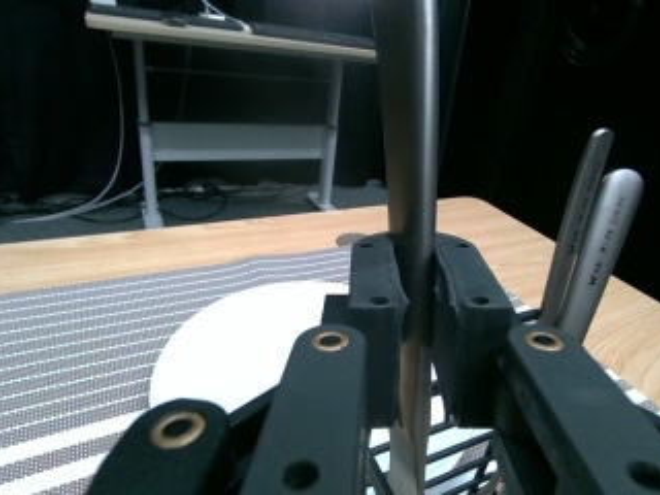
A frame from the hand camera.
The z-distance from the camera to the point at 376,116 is 222.3 cm.
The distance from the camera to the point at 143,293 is 37.2 cm.
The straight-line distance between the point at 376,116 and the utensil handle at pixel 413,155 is 223.5 cm.
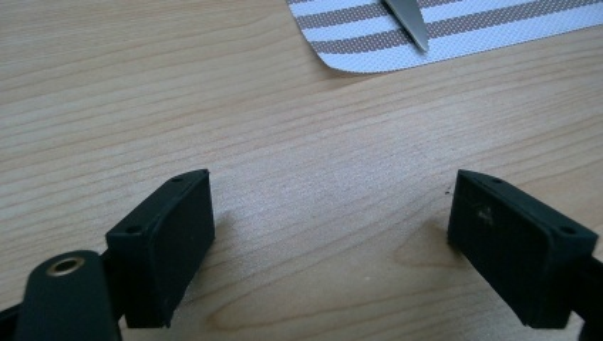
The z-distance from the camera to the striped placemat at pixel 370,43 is 14.8 cm.
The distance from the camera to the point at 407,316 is 9.4 cm.
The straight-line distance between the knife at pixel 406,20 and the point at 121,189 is 14.6 cm.
